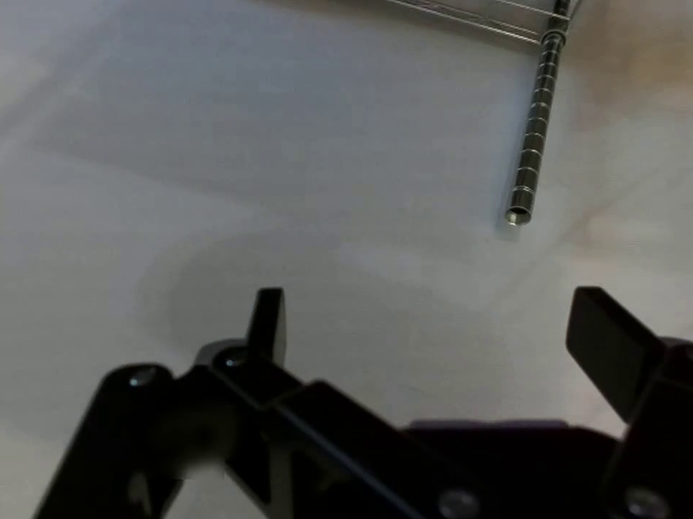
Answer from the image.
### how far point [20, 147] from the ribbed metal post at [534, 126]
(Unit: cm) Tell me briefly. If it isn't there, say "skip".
About 47.0 centimeters apart.

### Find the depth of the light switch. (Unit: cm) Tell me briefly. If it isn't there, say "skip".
skip

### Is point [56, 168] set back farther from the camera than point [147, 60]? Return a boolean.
false

